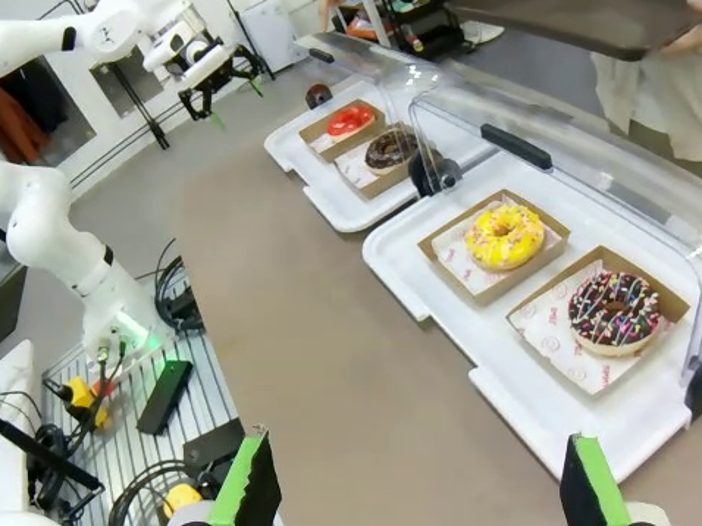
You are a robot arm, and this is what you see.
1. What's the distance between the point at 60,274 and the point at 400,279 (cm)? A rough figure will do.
68 cm.
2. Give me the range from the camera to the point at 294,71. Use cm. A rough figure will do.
385 cm.
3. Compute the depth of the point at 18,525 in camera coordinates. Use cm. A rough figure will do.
33 cm.
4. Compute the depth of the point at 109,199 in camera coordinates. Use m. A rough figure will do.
3.66 m.
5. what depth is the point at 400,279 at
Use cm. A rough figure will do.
64 cm.
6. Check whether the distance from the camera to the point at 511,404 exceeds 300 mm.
Yes.
